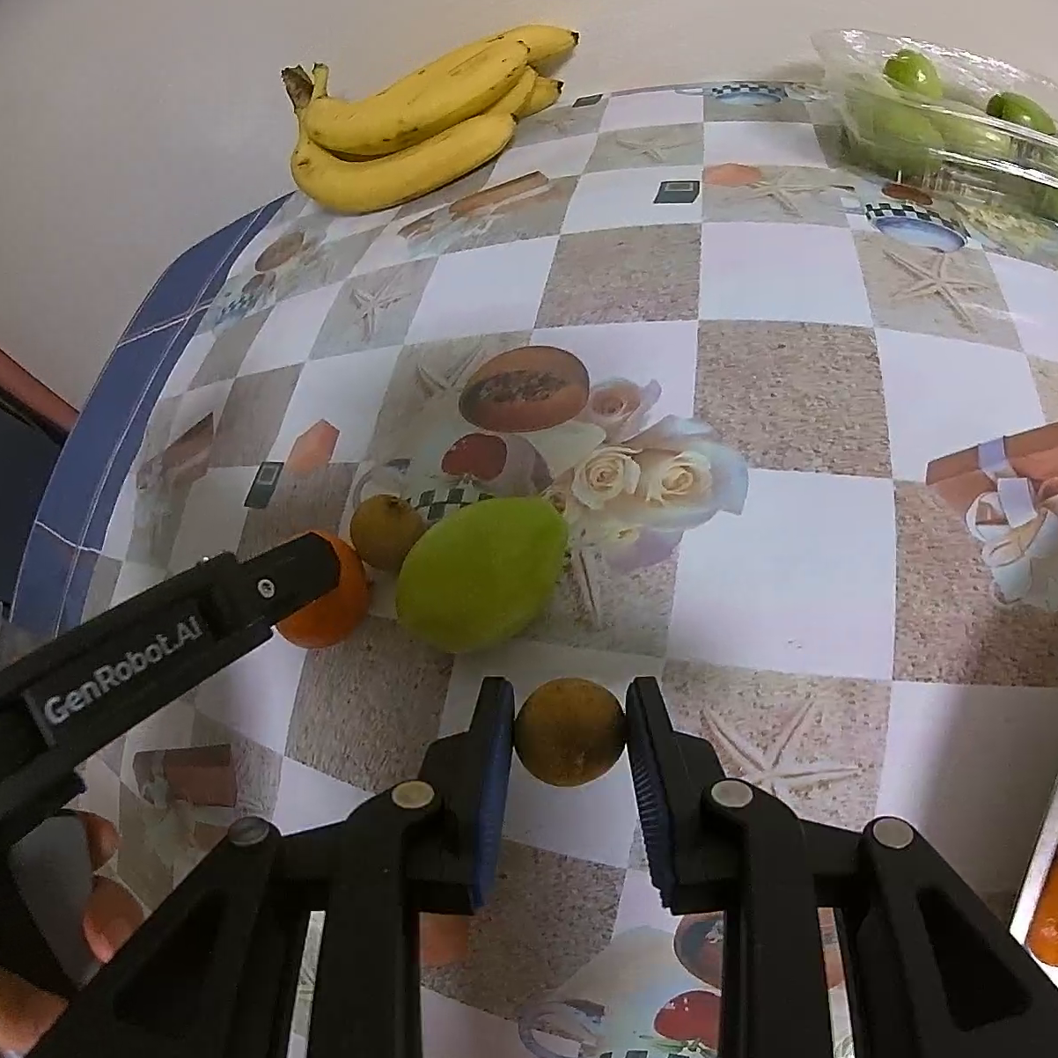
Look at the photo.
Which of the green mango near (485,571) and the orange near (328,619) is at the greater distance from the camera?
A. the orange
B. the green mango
A
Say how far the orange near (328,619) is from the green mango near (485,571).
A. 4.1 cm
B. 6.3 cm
B
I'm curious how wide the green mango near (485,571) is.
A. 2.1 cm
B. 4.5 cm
B
